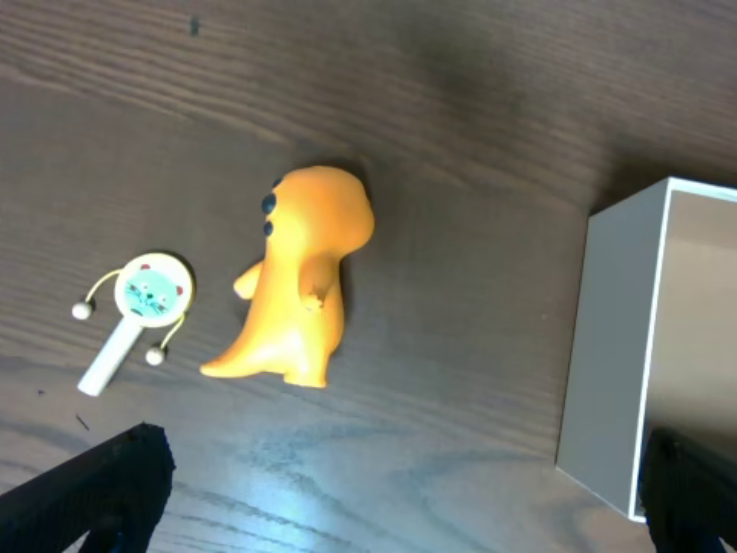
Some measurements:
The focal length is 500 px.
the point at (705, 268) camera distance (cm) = 36
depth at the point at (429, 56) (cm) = 38
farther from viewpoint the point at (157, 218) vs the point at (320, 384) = point at (157, 218)
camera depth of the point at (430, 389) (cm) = 35
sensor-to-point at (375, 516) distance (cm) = 34
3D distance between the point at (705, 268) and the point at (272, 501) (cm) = 36
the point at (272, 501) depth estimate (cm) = 34
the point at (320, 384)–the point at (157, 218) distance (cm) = 17
